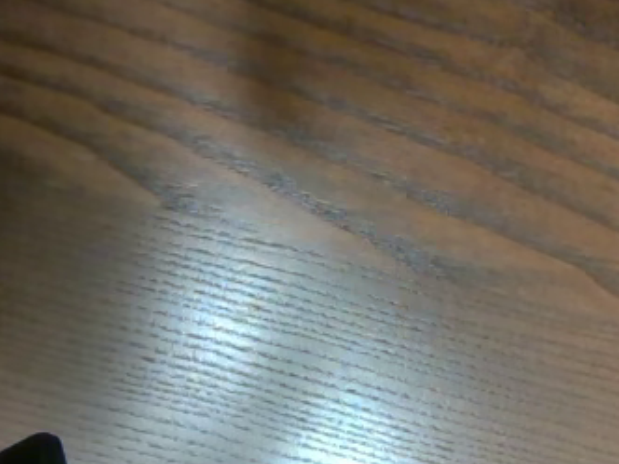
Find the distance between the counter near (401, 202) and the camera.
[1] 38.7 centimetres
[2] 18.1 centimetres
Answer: 2
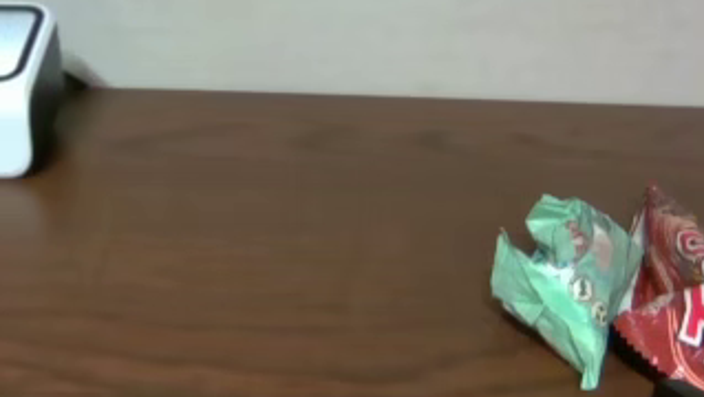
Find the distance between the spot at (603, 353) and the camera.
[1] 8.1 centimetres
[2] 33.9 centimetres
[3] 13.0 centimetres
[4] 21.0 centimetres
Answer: 2
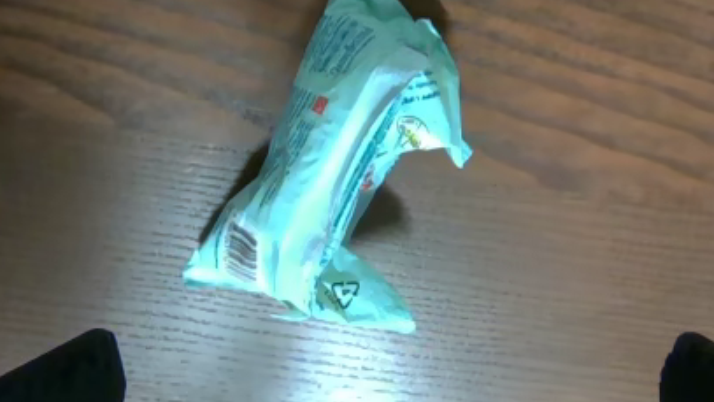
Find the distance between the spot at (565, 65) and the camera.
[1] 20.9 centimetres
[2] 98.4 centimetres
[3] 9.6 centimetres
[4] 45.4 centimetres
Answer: 1
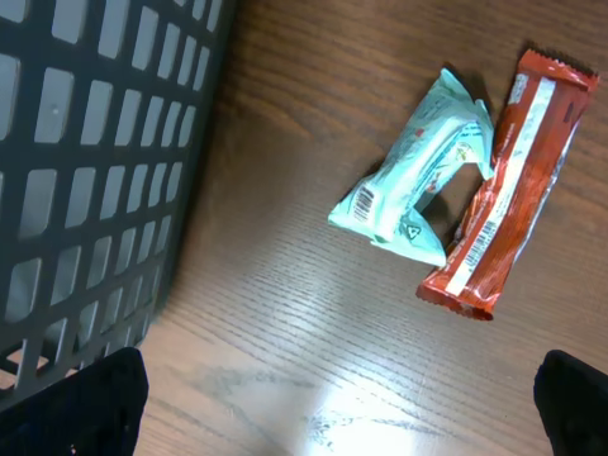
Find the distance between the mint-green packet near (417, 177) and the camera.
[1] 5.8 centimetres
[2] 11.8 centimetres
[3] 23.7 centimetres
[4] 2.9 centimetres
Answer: 3
